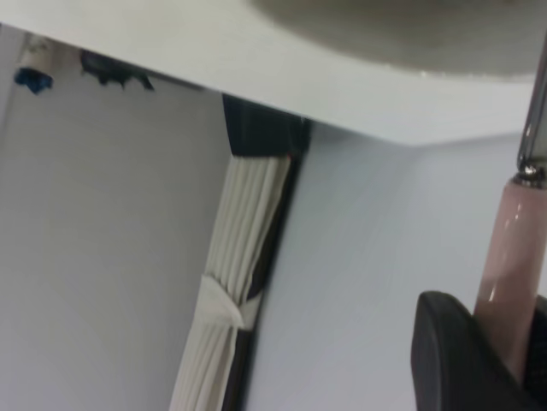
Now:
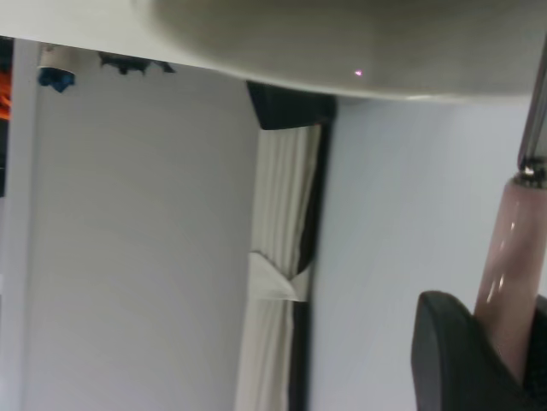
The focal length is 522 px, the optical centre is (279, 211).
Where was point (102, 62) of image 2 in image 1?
[84, 71]
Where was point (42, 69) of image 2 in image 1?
[20, 69]
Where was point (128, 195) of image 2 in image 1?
[88, 204]
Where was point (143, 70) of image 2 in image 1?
[122, 83]
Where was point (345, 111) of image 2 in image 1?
[316, 148]
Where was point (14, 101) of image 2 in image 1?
out of view
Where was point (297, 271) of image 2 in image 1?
[247, 298]
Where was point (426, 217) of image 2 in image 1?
[379, 253]
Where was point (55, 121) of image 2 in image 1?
[26, 120]
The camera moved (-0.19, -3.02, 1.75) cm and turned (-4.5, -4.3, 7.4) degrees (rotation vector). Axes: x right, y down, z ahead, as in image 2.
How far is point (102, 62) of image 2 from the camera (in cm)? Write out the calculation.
Match in image 1: (84, 71)
Lens distortion: small
Without the rotation = (84, 71) rotated by (4.5, 4.3, -7.4) degrees = (105, 54)
Disparity in y = 54 - 62 = -8 px, too small to triangulate
Depth by eye ≈ 139.6 cm
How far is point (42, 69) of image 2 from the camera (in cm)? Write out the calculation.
Match in image 1: (20, 69)
Lens distortion: small
Without the rotation = (20, 69) rotated by (4.5, 4.3, -7.4) degrees = (44, 62)
Disparity in y = 62 - 69 = -7 px, too small to triangulate
Depth by eye ≈ 134.3 cm
